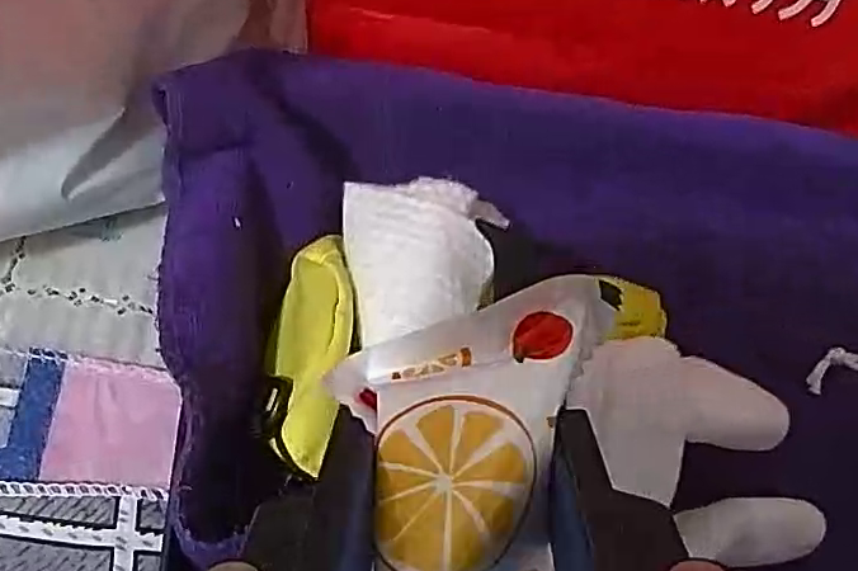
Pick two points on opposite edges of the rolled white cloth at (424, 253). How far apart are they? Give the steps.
Actual size: about 3.5 cm
Edge pixels: (348, 267), (489, 242)
Size in the image = sqrt((489 - 348)^2 + (267 - 242)^2) = 143 px
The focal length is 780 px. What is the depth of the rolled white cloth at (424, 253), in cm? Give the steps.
Distance from the camera = focal length * actual size / size in the image = 780 * 3.5 / 143 = 19.1 cm
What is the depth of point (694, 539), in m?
0.18
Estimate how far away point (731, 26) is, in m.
0.22
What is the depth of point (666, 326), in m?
0.23
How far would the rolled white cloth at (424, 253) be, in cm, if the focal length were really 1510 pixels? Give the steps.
Distance from the camera = focal length * actual size / size in the image = 1510 * 3.5 / 143 = 37.0 cm
